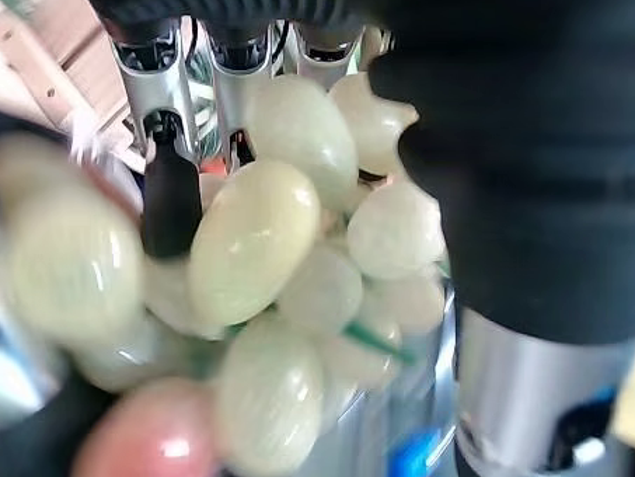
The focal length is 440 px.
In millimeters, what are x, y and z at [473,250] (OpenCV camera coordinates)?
(22, 2, 65)

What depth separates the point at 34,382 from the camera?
90 mm

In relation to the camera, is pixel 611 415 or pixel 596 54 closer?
pixel 596 54

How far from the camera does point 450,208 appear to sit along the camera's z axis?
0.06 meters

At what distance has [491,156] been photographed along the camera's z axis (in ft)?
0.18

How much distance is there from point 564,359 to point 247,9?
0.233 ft

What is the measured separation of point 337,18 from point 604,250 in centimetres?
5.2

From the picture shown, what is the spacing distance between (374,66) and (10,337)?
88 millimetres

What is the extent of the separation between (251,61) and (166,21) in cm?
2.5

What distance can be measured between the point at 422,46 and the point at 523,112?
0.01m

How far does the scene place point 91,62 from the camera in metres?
0.39

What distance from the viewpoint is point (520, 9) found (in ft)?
0.15

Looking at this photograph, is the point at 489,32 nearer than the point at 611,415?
Yes

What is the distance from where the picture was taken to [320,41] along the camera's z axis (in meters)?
0.11

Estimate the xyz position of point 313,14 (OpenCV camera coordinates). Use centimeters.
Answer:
(-0.1, -3.6, 7.4)

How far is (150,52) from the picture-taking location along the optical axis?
0.382 feet

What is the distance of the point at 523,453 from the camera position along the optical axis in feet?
0.24

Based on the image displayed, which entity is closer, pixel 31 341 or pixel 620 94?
pixel 620 94

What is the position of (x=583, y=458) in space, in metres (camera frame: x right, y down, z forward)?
(0.043, 0.036, 0.074)

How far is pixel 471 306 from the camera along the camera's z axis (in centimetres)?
7.0
